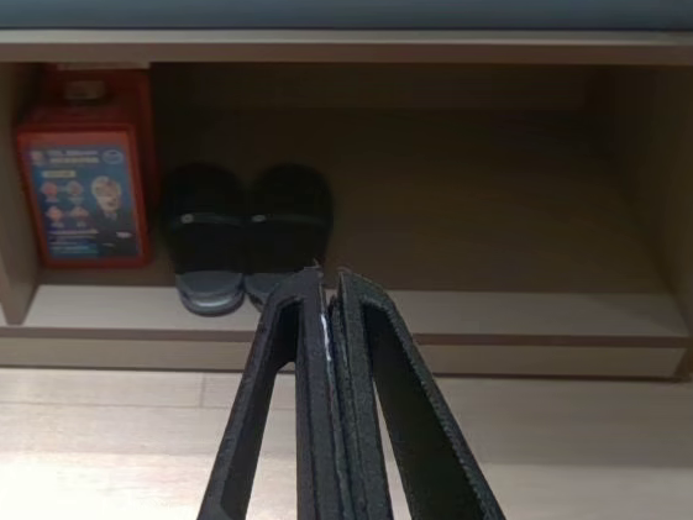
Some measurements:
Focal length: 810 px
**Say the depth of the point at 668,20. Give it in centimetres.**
74.8 cm

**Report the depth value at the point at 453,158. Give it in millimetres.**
1221 mm

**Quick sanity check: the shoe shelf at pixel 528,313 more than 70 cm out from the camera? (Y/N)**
Y

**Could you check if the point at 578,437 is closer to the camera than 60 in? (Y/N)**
Y

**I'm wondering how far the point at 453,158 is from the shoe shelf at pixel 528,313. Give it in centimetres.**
32.3 cm

